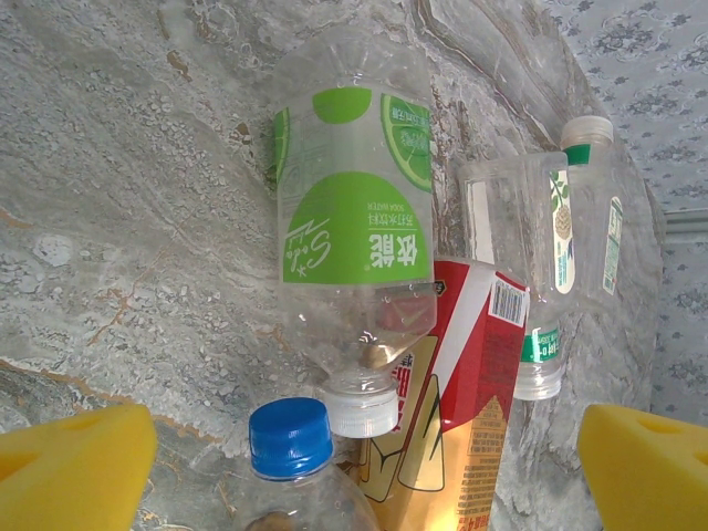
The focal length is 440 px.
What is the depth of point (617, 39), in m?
0.436
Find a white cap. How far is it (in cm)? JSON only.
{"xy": [360, 415], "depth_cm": 17.8}
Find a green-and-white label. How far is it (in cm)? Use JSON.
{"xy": [615, 205], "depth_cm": 34.0}
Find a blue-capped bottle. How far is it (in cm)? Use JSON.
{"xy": [281, 443], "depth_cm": 14.8}
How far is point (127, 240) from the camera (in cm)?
15.5
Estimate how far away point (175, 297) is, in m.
0.166
